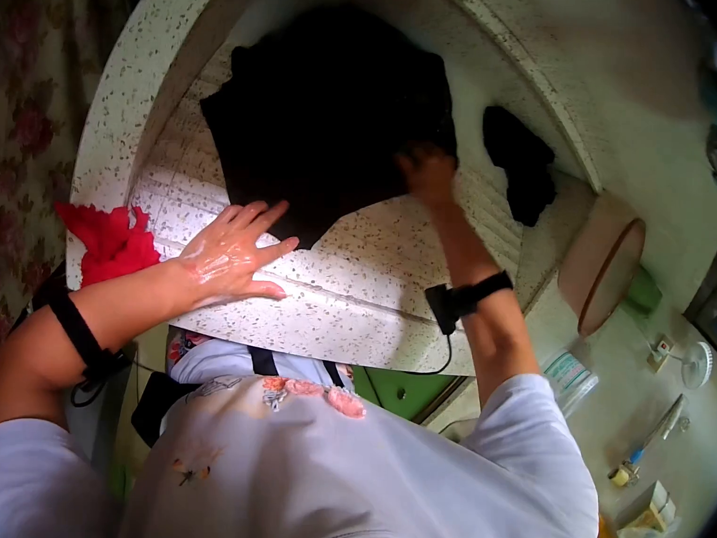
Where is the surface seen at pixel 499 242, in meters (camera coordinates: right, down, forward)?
(0.327, -0.062, 0.615)

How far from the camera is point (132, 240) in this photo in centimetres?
23.2

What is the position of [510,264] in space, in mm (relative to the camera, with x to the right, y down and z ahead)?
(377, -11, 645)

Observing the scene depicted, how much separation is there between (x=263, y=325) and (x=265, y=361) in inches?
2.32

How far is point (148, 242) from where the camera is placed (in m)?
0.249

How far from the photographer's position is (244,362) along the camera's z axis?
0.384 m

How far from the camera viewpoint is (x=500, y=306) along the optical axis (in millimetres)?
304

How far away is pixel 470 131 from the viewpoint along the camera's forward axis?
21.57 inches

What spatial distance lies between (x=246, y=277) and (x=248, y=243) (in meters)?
0.038

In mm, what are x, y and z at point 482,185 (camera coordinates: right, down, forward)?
(277, -184, 582)

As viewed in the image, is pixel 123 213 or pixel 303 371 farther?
pixel 303 371

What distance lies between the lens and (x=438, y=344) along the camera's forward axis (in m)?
0.517

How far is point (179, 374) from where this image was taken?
342 mm

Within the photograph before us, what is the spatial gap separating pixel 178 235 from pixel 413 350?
1.374 ft

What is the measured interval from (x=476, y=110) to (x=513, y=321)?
18.43 inches

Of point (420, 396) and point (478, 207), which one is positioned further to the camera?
point (420, 396)

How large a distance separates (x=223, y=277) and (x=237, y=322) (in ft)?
0.317

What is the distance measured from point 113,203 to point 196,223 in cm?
11.0

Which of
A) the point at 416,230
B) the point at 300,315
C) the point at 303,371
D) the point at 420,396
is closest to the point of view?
the point at 300,315

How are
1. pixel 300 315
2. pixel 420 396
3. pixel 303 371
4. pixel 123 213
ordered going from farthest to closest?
pixel 420 396 → pixel 303 371 → pixel 300 315 → pixel 123 213

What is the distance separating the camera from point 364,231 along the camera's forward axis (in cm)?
43.0

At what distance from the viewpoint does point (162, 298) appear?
0.225m
